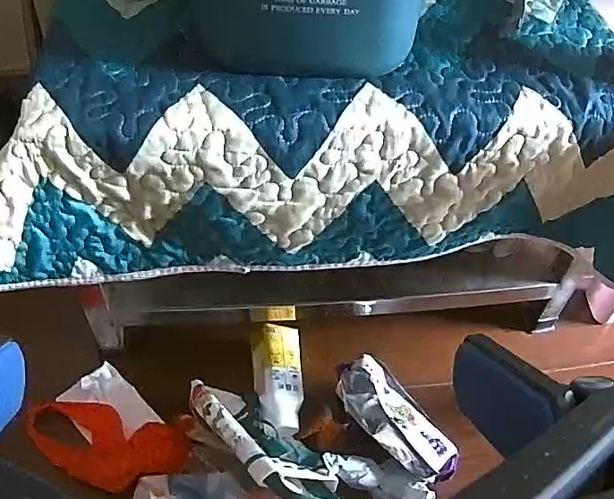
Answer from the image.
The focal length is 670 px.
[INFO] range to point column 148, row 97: 53.5 centimetres
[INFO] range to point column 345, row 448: 74.1 centimetres
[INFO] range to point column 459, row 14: 63.6 centimetres
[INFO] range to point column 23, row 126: 50.8 centimetres
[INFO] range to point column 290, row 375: 75.9 centimetres
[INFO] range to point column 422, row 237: 64.5 centimetres
